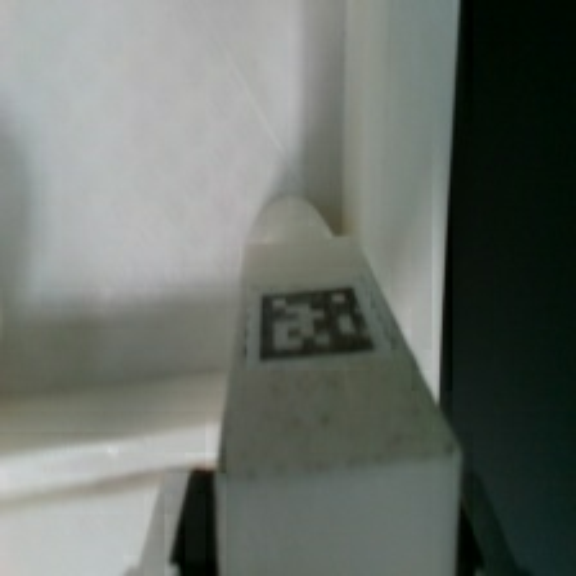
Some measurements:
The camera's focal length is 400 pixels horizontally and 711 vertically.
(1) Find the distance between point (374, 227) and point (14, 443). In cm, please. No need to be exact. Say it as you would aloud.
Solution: eleven centimetres
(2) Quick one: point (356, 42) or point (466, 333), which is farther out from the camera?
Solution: point (466, 333)
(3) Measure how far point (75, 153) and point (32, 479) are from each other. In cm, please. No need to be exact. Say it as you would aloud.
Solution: six centimetres
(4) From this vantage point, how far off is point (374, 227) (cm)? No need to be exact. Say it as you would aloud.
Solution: twelve centimetres
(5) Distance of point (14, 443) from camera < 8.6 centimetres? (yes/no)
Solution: no
